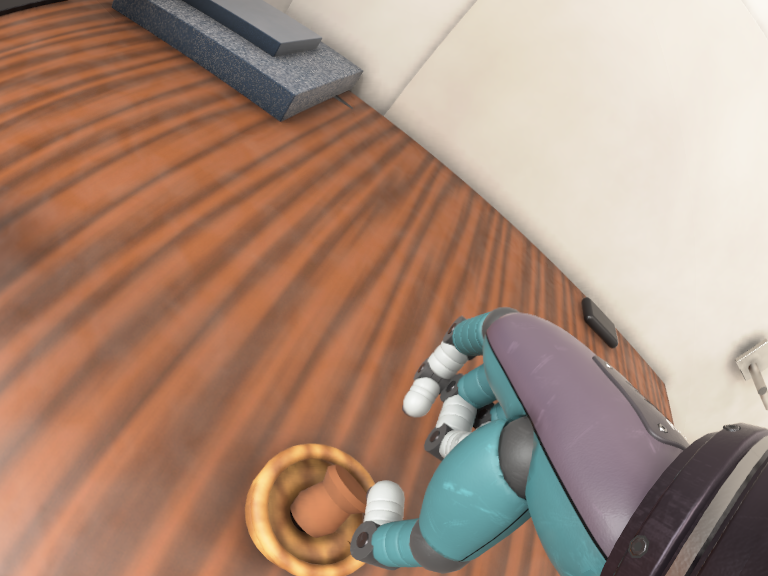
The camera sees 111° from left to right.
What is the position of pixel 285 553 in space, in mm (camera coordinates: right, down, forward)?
(-53, 142, 175)

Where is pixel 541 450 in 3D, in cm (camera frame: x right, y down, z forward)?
(3.5, 3.6, 7.9)

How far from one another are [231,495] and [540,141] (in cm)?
67.1

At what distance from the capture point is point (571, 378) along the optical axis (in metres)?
0.09

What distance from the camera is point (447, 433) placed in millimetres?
155

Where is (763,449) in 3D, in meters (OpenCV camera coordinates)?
(0.065, 0.028, 0.041)

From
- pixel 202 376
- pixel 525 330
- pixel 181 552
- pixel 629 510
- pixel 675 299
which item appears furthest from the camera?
pixel 675 299

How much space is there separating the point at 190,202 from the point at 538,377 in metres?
0.33

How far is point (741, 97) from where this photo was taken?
0.43 metres

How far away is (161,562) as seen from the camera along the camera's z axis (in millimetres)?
163

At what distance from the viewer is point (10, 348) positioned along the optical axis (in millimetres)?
169

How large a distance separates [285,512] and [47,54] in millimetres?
546

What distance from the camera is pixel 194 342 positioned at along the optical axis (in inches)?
10.12

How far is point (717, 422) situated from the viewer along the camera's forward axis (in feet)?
2.81

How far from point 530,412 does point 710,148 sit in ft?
2.44

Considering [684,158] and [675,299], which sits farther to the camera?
[675,299]

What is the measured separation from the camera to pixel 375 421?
0.31 meters

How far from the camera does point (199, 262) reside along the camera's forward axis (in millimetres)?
295

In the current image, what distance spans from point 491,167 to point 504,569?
24.49 inches

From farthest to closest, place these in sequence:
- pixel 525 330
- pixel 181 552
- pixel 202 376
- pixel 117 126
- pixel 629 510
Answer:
pixel 117 126 > pixel 202 376 > pixel 181 552 > pixel 525 330 > pixel 629 510

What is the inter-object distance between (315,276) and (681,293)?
777 millimetres

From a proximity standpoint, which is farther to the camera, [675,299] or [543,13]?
[675,299]

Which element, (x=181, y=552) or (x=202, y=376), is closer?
(x=181, y=552)
